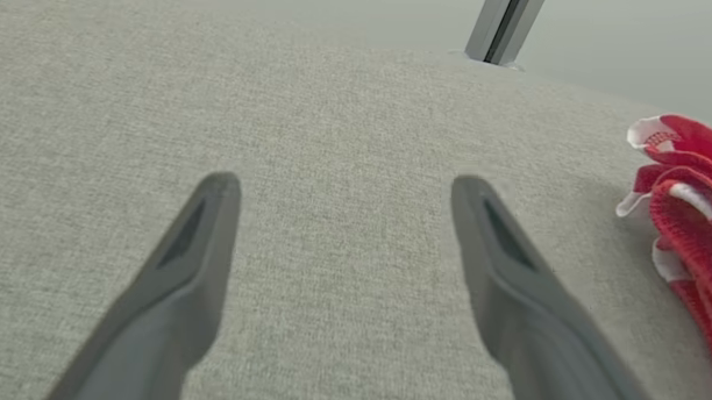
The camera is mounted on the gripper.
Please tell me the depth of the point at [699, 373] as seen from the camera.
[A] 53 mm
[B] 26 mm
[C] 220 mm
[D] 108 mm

C

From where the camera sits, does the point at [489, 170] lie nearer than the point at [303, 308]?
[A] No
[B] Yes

A

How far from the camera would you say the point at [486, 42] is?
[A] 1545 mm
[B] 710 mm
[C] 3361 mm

B

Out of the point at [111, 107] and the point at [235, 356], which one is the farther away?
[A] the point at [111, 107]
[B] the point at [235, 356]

A

